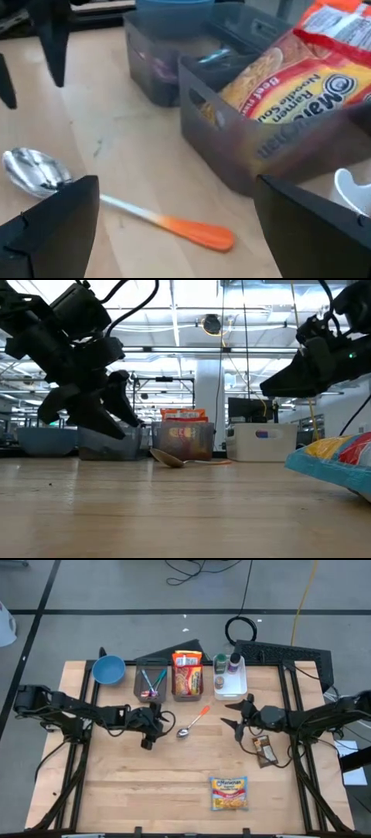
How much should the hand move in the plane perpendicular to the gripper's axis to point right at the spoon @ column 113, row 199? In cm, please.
Left: 3.7cm; down: 9.2cm
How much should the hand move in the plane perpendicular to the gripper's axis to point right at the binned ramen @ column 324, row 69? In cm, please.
Right: 14.4cm; up: 0.8cm
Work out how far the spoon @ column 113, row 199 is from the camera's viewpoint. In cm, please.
Around 26.9cm
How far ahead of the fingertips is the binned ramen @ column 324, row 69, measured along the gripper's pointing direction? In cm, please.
Around 18.3cm
